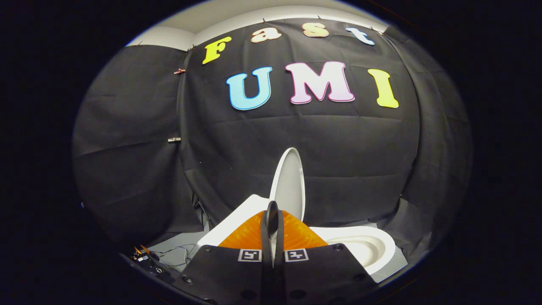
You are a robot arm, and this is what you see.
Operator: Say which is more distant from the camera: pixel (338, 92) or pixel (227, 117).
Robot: pixel (227, 117)
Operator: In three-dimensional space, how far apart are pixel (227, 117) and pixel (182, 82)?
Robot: 72 cm
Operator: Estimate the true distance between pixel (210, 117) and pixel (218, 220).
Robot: 105 cm
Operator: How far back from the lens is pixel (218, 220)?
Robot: 113 cm
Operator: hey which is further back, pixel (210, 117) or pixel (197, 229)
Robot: pixel (197, 229)
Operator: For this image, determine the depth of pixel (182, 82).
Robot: 86 cm
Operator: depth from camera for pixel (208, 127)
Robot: 89 cm
